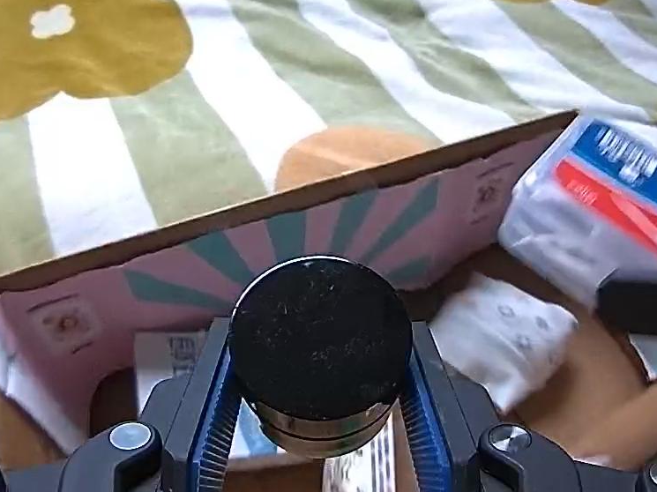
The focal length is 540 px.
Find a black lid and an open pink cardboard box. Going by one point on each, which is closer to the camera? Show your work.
Black lid: at (321, 344), depth ≈ 9.7 cm
Open pink cardboard box: at (233, 234), depth ≈ 23.2 cm
Depths: 9.7 < 23.2
Closer: black lid
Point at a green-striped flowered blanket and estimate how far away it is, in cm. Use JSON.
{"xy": [74, 75], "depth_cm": 41.4}
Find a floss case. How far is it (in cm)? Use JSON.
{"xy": [630, 207], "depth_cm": 12.6}
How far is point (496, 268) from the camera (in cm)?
31.7
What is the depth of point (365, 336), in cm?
9.8
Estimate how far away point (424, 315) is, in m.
0.298
